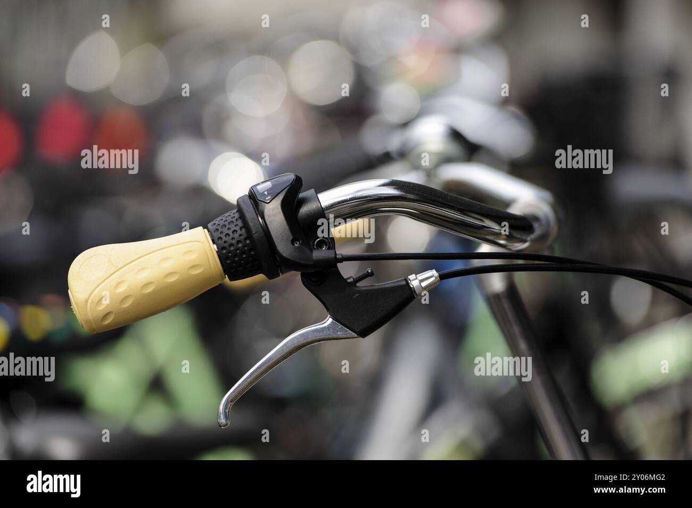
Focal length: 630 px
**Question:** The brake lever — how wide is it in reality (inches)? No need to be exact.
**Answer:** 2 in

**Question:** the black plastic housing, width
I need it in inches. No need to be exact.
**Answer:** 2 in

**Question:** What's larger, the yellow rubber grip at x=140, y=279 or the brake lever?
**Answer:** The brake lever

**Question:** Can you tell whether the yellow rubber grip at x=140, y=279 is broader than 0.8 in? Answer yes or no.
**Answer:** Yes

